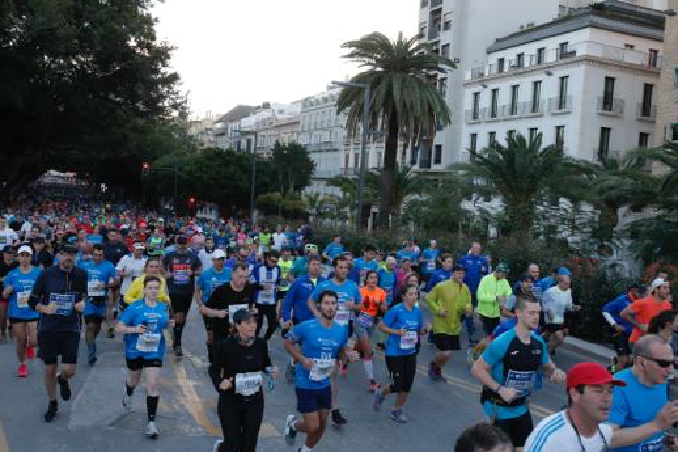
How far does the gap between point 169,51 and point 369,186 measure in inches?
535

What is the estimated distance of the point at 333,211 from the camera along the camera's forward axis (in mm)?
49790

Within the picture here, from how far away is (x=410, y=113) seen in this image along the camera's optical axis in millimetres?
28467

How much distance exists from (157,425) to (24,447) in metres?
1.37

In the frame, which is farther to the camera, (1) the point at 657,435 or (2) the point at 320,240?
(2) the point at 320,240

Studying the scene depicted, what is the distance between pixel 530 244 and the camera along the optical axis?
18476 millimetres

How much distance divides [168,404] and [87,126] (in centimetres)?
3131

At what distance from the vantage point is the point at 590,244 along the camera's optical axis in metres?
22.0

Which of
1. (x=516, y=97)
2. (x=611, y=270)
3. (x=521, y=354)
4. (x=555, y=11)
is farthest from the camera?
(x=555, y=11)

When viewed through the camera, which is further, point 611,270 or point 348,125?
point 348,125

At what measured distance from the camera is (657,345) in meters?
4.17

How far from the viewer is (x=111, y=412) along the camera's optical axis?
25.9 ft

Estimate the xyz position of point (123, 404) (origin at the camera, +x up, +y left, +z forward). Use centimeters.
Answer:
(-208, 252, 795)

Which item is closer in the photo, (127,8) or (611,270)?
(611,270)

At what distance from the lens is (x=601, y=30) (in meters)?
40.2

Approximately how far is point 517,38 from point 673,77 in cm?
1472

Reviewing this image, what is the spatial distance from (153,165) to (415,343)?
74.7 meters

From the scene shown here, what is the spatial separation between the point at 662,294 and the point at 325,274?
5505 mm

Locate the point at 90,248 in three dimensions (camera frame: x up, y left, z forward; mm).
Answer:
(-389, 4329, 11893)

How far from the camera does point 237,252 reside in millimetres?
14397

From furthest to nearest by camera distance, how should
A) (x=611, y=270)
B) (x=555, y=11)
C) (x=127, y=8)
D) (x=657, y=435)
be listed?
(x=555, y=11) > (x=127, y=8) > (x=611, y=270) > (x=657, y=435)

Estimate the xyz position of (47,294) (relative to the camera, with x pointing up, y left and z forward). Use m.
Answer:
(-0.79, 3.36, 7.87)

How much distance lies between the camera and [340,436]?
756cm
